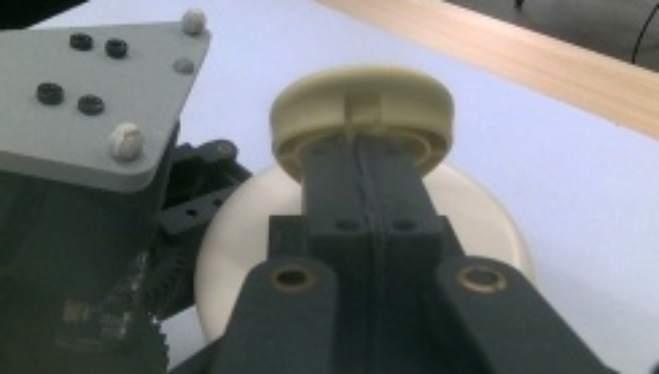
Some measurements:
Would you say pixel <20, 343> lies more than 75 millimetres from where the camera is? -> Yes.
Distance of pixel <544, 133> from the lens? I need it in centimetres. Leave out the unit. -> 33.6
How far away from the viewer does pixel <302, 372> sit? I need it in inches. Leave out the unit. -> 2.2
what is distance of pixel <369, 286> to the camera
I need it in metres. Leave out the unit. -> 0.078
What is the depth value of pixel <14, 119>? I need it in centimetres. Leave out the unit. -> 8.9
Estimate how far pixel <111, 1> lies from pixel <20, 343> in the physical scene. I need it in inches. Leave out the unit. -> 16.6
